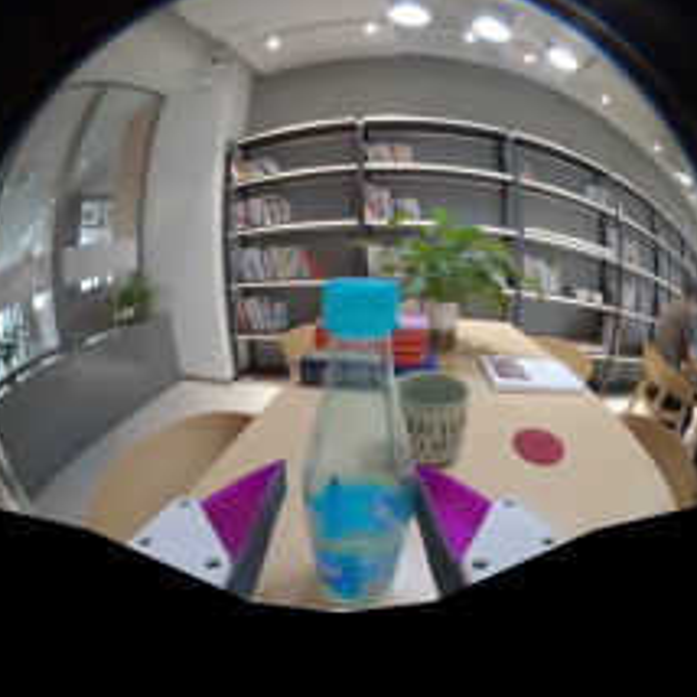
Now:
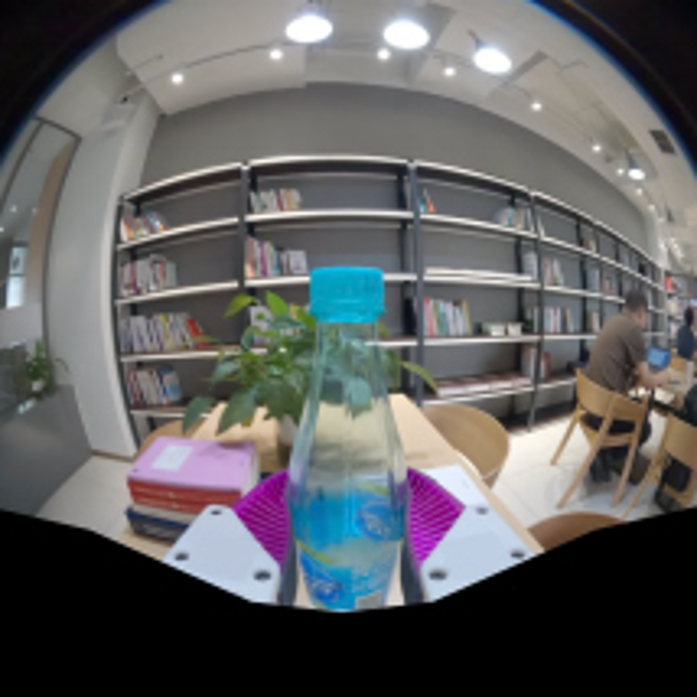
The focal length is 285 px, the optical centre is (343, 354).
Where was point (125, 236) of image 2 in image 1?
[236, 176]
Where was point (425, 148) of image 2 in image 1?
[520, 120]
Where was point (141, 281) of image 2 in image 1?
[256, 216]
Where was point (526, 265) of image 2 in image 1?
[608, 240]
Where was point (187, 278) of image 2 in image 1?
[304, 215]
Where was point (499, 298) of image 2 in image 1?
[586, 265]
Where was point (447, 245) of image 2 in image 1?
[543, 210]
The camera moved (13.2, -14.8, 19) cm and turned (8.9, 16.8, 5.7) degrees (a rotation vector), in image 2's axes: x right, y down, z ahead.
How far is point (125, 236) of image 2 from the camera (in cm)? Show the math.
Match in image 1: (236, 176)
Lens distortion: too large to triangulate
Depth ≈ 150.2 cm
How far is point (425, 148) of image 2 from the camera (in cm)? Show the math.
Match in image 1: (520, 120)
Lens distortion: too large to triangulate
Depth ≈ 180.2 cm
